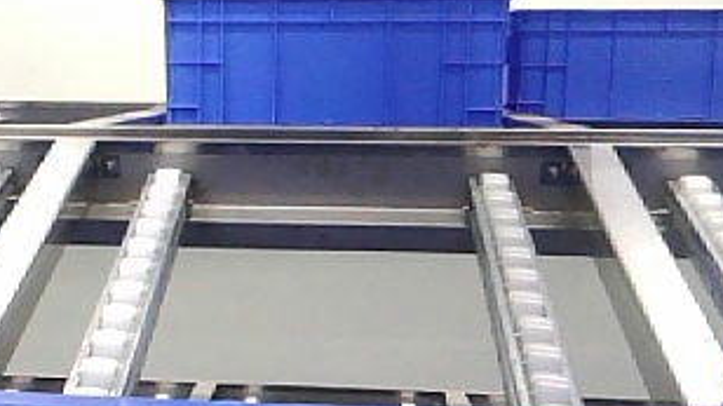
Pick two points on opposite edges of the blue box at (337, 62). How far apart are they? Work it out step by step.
Actual size: about 42.2 cm
Edges: (167, 62), (505, 62)
Size in the image = 505 - 167 = 338 px
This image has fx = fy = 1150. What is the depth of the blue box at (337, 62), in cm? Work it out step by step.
Distance from the camera = focal length * actual size / size in the image = 1150 * 42.2 / 338 = 143.6 cm
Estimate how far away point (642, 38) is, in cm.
173.2
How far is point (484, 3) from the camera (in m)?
1.419
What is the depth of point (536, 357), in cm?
77.4
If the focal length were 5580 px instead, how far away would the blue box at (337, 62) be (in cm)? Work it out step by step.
Distance from the camera = focal length * actual size / size in the image = 5580 * 42.2 / 338 = 696.7 cm
